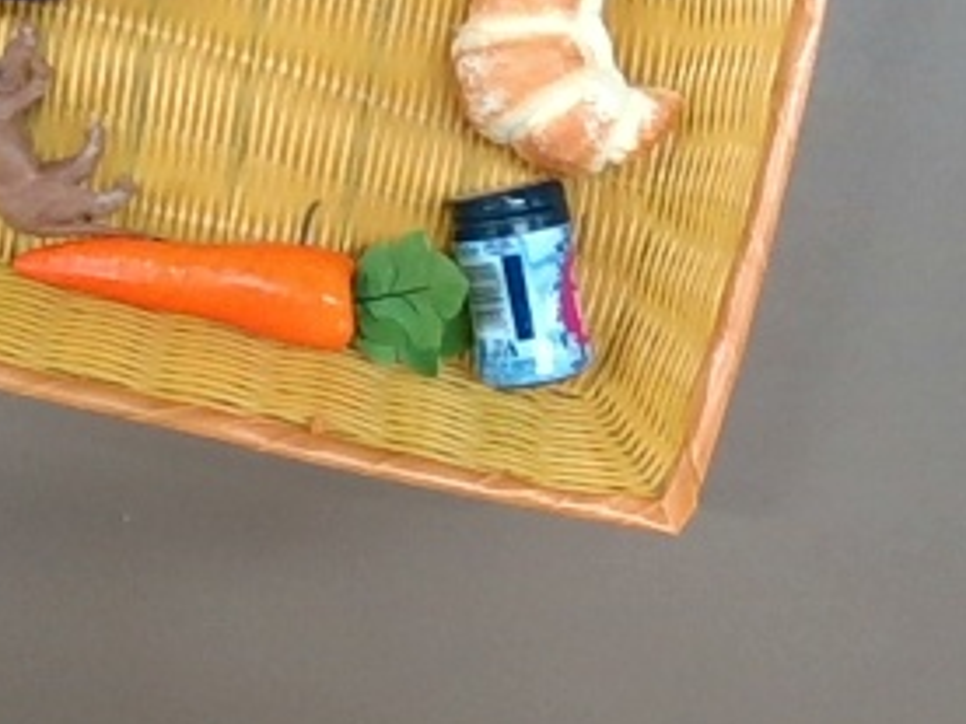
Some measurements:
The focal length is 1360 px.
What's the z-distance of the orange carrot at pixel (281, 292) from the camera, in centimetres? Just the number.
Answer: 54.3
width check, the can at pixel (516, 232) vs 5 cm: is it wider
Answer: nope
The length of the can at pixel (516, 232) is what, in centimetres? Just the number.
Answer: 7.7
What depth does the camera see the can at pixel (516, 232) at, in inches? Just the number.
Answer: 20.8
